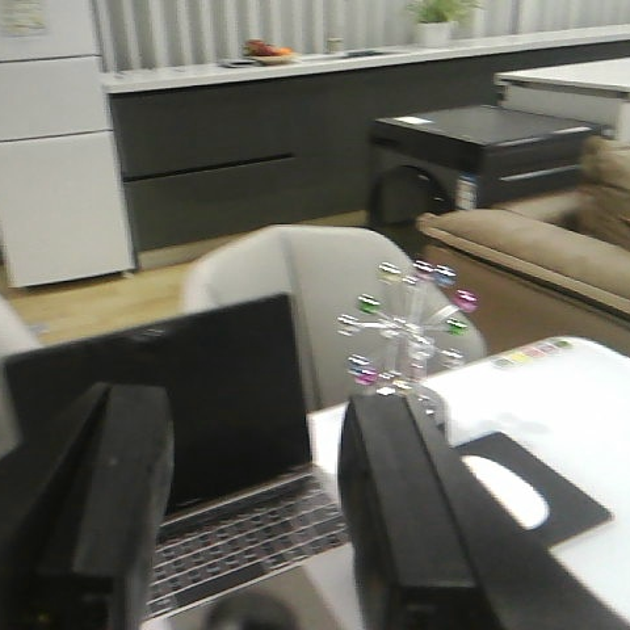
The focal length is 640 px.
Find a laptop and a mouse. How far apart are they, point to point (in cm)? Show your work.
Laptop: pixel (252, 512), depth ≈ 67.3 cm
Mouse: pixel (509, 488), depth ≈ 66.7 cm
Offset in the image plane ≈ 26.6 cm
Depth offset = 67.3 - 66.7 = 0.6 cm
Distance = √(offset in the image plane² + depth offset²) = √(26.6² + 0.6²) = 26.6 cm
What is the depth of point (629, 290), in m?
1.325
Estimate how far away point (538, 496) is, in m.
0.658
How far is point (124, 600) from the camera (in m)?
0.073
